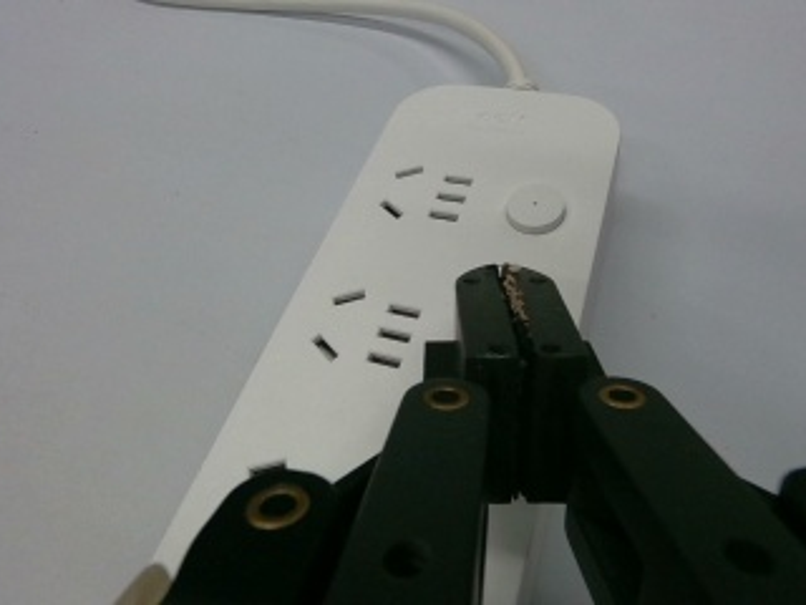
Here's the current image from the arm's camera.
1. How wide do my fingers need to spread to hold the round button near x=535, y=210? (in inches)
0.6 inches
